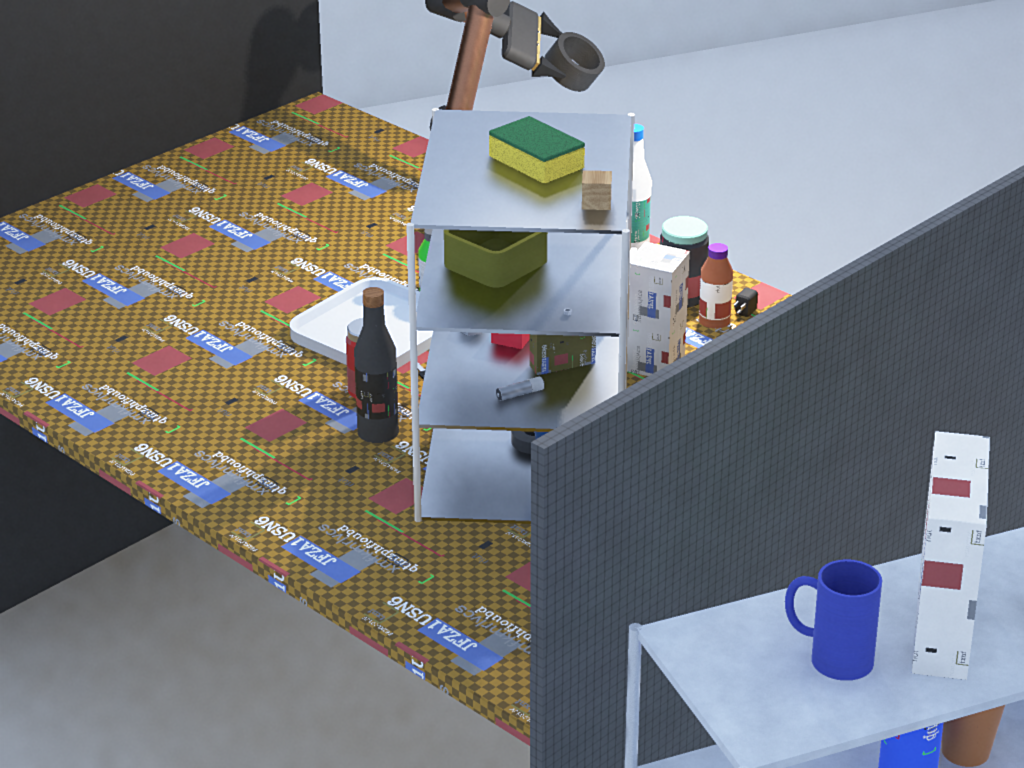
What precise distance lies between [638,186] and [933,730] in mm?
1370

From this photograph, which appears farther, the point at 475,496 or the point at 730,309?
the point at 730,309

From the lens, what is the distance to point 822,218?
561.7 centimetres

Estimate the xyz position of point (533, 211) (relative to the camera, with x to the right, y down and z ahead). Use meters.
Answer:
(0.027, -0.220, 2.955)

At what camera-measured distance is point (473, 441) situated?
10.887 feet

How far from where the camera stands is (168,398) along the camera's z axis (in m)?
3.43

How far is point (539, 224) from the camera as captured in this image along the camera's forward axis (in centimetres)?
292.4

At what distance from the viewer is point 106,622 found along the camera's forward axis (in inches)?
167.04

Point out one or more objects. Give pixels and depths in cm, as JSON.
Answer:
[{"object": "sponge", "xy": [536, 149], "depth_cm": 302.3}, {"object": "cube", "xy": [596, 190], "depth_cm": 294.4}]

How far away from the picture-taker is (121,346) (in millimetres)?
3560

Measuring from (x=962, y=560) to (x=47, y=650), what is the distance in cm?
222.3

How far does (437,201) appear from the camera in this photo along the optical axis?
297.9cm

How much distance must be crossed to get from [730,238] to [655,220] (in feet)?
0.65

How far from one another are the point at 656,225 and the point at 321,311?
6.806ft

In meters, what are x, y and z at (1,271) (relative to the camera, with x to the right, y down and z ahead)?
(-0.829, -0.183, 3.766)

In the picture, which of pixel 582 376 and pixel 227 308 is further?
pixel 227 308

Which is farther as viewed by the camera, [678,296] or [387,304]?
[387,304]

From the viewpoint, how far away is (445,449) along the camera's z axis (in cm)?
330.1
